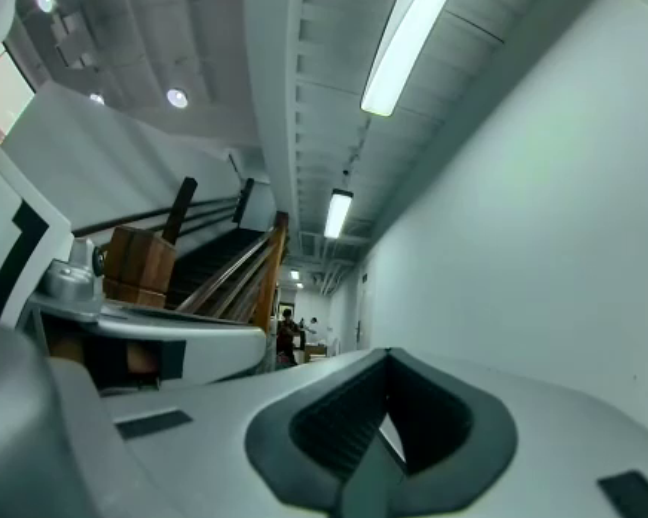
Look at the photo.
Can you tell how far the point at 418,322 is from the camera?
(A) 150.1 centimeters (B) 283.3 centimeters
A
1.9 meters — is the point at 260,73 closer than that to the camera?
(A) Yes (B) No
A
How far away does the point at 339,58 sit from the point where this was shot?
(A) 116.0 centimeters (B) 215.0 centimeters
A
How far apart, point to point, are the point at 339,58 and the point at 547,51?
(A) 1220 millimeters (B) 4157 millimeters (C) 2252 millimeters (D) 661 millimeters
A
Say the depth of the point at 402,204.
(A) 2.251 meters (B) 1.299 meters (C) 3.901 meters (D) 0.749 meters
A
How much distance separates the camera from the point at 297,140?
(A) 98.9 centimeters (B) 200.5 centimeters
B
